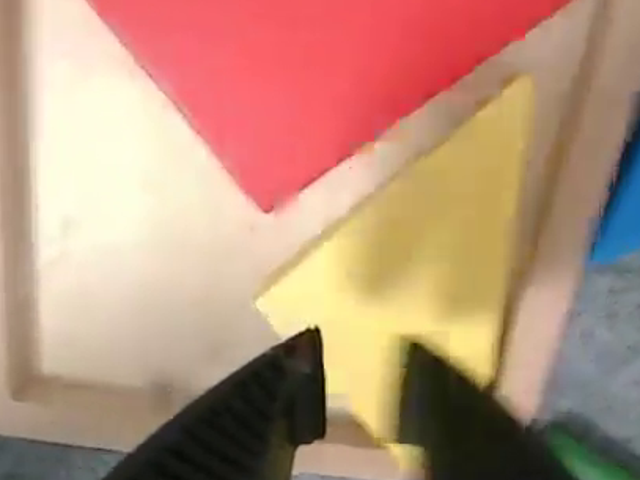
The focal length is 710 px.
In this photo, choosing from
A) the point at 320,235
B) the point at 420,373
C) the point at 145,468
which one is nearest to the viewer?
the point at 145,468

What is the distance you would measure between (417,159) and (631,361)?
7.4 centimetres

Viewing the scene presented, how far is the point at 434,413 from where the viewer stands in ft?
0.36

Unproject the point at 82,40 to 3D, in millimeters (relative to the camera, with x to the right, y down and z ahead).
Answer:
(-44, -37, 136)

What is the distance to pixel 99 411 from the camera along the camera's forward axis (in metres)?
0.17

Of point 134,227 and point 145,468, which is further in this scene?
point 134,227

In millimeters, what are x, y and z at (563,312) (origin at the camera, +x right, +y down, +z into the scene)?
(50, 15, 146)

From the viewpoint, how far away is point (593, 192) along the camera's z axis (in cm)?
13.2

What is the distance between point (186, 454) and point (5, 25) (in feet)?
0.28

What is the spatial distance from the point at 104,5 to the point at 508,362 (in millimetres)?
107

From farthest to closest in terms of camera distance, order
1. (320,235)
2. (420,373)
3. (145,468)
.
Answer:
(320,235) > (420,373) > (145,468)

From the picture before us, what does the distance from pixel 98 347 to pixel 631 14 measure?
129 mm

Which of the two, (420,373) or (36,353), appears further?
(36,353)

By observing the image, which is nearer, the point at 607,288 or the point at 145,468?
the point at 145,468

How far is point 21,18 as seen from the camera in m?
0.14

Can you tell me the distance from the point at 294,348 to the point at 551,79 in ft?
0.22

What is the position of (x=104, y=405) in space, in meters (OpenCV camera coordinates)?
(-0.049, 0.037, 0.166)

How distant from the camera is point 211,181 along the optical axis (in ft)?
0.48

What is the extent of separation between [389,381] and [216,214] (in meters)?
0.05

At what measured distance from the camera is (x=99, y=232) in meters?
0.15

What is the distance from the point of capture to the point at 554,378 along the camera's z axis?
165mm

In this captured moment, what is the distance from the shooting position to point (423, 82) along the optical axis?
126 mm

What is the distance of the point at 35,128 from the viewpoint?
0.14 metres
